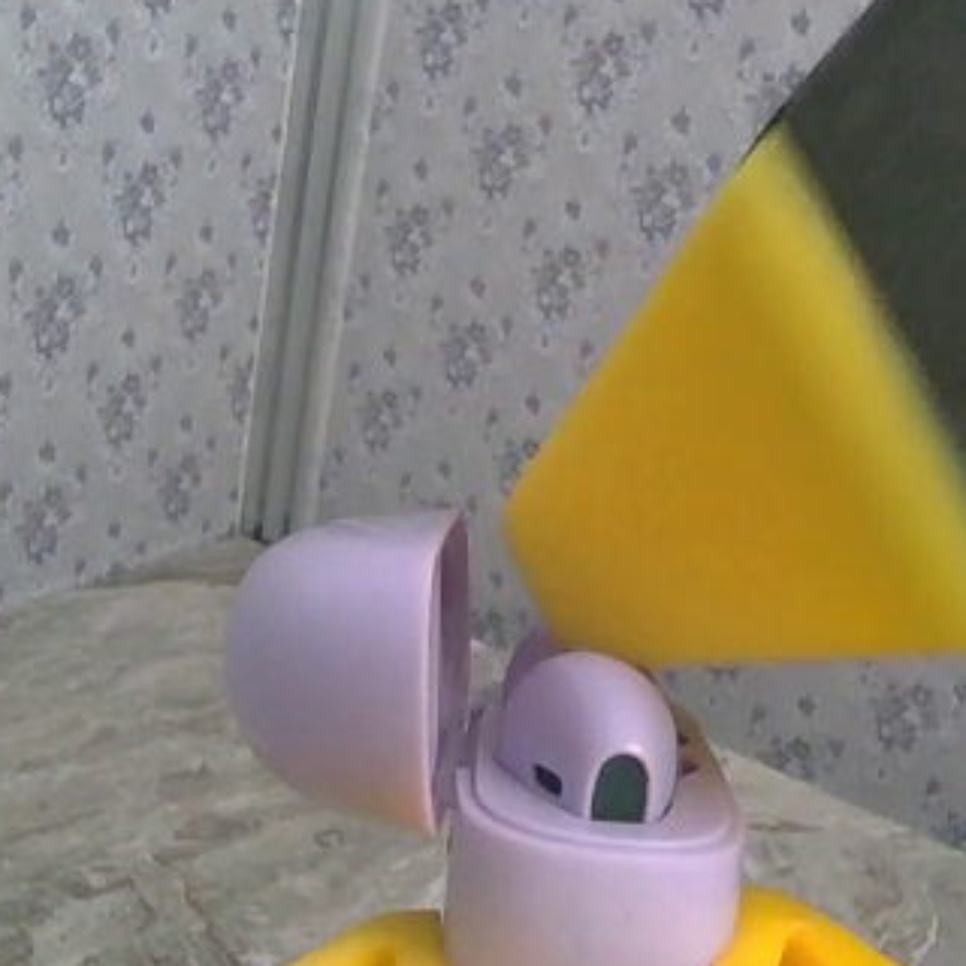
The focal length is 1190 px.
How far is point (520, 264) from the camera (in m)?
0.78
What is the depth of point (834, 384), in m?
0.07
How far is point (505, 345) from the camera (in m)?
0.80
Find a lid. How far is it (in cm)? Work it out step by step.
Location: (348, 638)
Edge pixels: (348, 520), (348, 810)
Apparent span = 810 − 520 = 290 px
Physical span ≈ 2.0 cm
Depth = focal length × physical span ÷ apparent span = 1190 × 2.0 ÷ 290 = 8.2 cm
